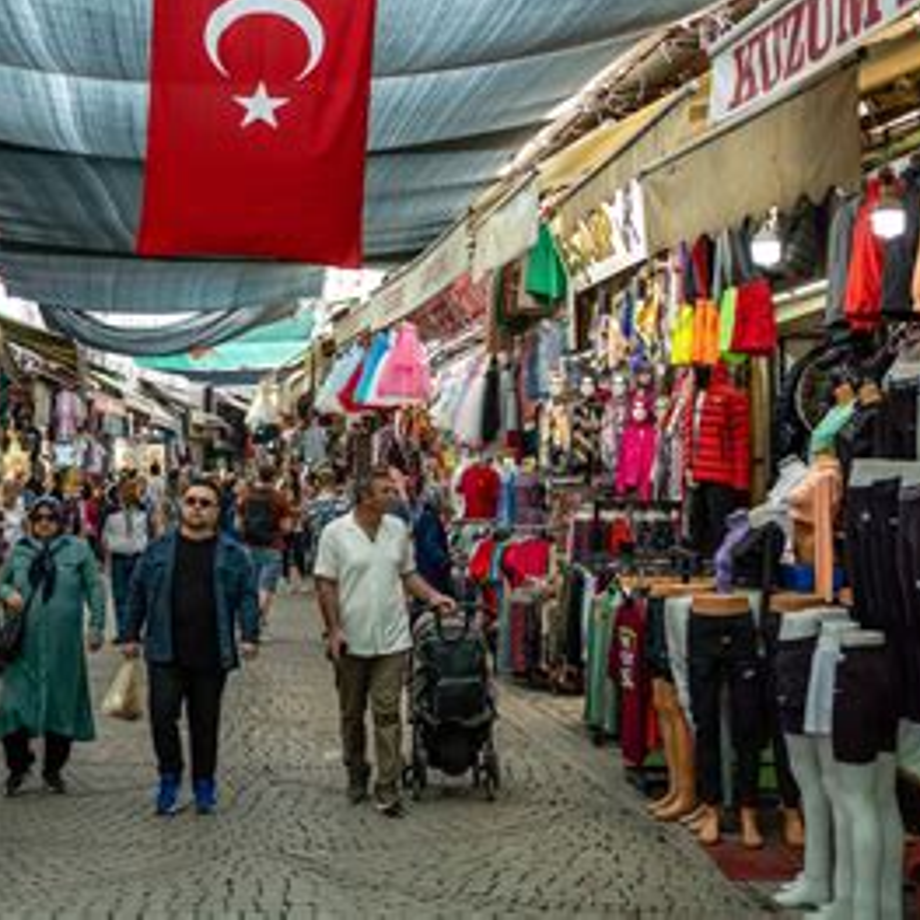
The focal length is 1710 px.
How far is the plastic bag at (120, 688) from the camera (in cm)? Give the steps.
Edges: (126, 657), (126, 721)
Actual size ≈ 35.0 cm
Size in pixels = 721 - 657 = 64 px
Depth = focal length * actual size / size in pixels = 1710 * 35.0 / 64 = 935.2 cm
